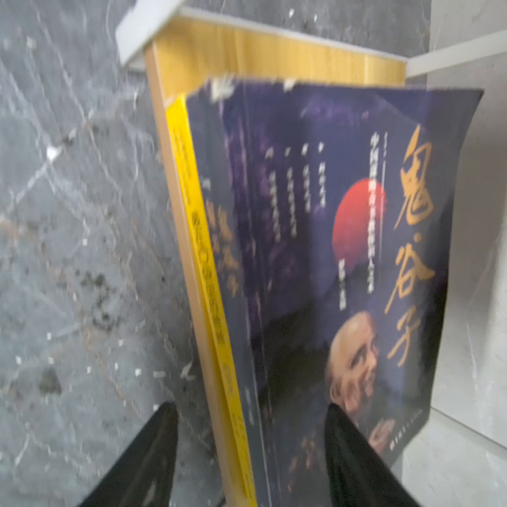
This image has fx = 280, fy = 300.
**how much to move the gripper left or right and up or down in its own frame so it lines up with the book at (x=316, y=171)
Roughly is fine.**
Right: 2 centimeters, up: 7 centimeters.

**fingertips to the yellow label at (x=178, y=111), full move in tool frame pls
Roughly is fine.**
Left: 3 centimeters, up: 8 centimeters, forward: 5 centimeters.

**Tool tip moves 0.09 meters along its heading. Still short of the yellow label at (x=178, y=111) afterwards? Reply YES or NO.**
NO.

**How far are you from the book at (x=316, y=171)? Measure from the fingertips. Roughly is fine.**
8 centimeters.

